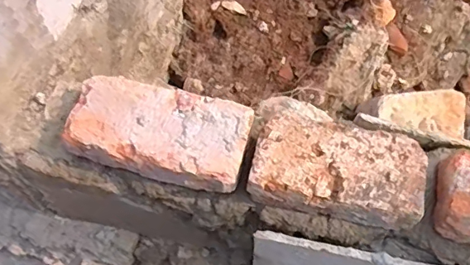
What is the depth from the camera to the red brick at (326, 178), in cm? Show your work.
Edges: (254, 153), (426, 188)
True size across the line of sight ≈ 16.6 cm
Size in the image = √((426 - 254)² + (188 - 153)²) = 176 px
Focal length ≈ 480 px
Depth = focal length · true size / size in the image = 480 · 16.6 / 176 = 45.3 cm
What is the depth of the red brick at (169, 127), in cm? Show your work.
Edges: (67, 115), (244, 155)
True size across the line of sight ≈ 17.7 cm
Size in the image = √((244 - 67)² + (155 - 115)²) = 181 px
Depth = focal length · true size / size in the image = 480 · 17.7 / 181 = 46.9 cm
